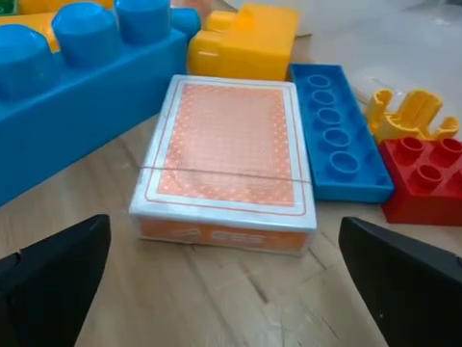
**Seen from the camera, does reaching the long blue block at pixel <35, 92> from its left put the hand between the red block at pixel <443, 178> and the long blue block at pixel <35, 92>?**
No.

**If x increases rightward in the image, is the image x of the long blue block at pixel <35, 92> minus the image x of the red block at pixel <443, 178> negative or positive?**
Negative.

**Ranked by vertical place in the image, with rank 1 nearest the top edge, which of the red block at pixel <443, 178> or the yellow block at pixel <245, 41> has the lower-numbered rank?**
The yellow block.

